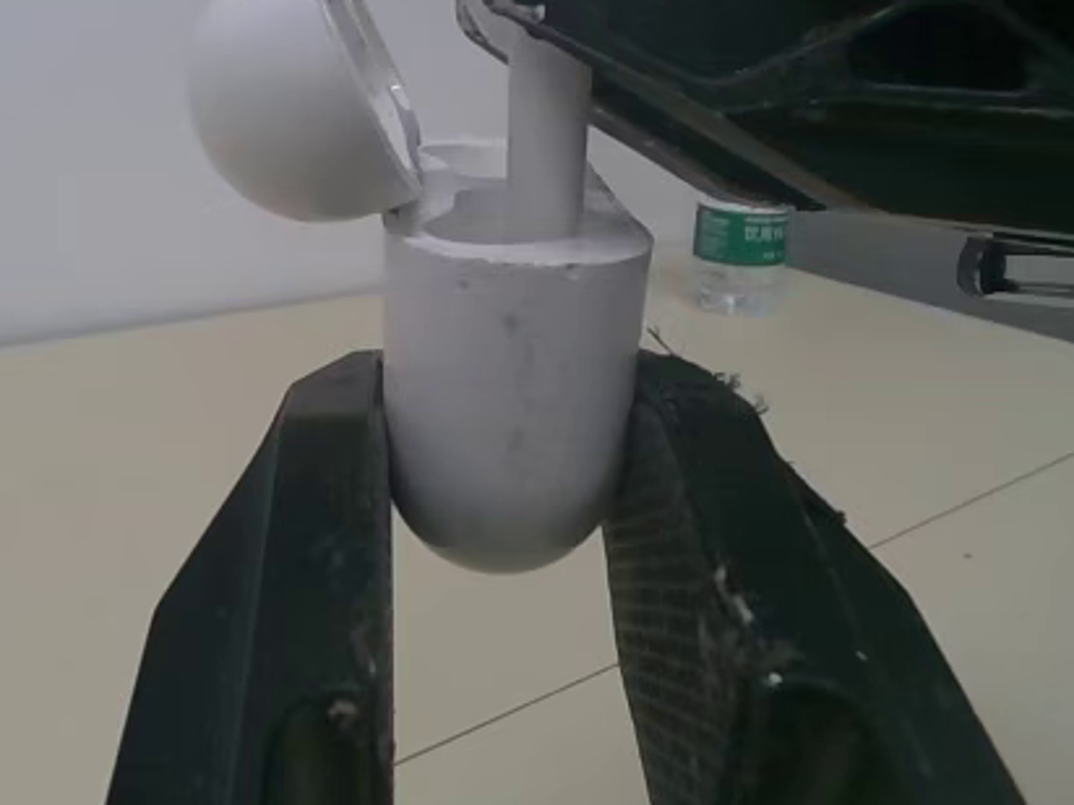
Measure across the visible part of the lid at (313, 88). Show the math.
Real span ≈ 1.6 cm
Endpoints: (201, 141), (388, 54)
Span in pixels = √((388 - 201)² + (141 - 54)²) = 206 px
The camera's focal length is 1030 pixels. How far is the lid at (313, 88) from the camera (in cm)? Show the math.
Distance from the camera = focal length · real span / span in pixels = 1030 · 1.6 / 206 = 8.0 cm
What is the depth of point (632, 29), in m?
0.067
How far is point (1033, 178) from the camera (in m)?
0.065
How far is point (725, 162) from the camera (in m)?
0.075
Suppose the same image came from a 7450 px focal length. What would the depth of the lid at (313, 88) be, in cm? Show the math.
Distance from the camera = focal length · real span / span in pixels = 7450 · 1.6 / 206 = 57.9 cm
